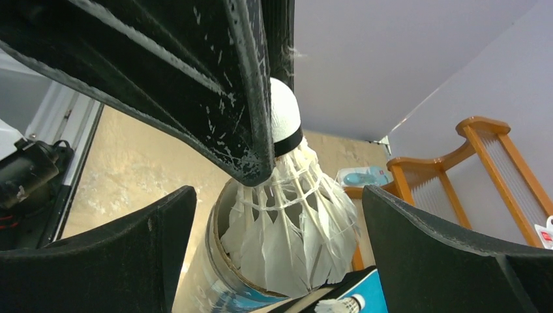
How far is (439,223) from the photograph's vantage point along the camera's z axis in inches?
3.59

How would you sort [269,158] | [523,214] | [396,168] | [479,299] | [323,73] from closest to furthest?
[479,299]
[269,158]
[523,214]
[396,168]
[323,73]

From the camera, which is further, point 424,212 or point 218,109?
point 424,212

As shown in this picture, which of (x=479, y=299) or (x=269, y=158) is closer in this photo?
(x=479, y=299)

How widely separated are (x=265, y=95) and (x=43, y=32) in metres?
0.055

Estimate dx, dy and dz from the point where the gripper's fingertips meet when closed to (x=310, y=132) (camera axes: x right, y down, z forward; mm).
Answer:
(77, -90, 596)

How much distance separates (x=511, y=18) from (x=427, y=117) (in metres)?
0.251

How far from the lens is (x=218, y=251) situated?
126 millimetres

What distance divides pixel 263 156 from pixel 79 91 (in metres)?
0.051

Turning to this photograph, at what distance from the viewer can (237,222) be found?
0.118 meters

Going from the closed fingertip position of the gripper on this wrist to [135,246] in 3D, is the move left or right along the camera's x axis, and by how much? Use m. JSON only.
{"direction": "left", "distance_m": 0.044}

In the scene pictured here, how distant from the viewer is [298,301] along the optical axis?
0.495 meters

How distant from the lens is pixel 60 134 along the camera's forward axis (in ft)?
1.660

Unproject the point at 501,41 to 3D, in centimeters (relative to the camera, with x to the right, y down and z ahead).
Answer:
(44.7, -24.3, 56.8)

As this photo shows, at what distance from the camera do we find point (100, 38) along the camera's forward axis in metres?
0.070

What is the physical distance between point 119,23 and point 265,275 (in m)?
0.093

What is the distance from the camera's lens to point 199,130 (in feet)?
0.279

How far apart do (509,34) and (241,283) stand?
713 mm

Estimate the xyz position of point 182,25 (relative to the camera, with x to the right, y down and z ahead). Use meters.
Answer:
(-0.023, -0.031, 0.065)

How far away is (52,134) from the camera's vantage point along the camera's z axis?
1.640 ft

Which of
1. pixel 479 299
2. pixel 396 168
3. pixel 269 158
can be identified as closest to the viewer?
pixel 479 299

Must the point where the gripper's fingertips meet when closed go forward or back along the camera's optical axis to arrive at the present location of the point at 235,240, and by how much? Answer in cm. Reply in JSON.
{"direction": "back", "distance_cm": 3.1}

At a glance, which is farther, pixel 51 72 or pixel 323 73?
pixel 323 73

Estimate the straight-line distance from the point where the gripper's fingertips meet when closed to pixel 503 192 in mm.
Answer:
410

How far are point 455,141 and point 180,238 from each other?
67.2cm

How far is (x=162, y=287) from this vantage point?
107 mm

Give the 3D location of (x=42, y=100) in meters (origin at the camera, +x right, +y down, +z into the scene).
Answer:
(-0.450, -0.115, 0.526)
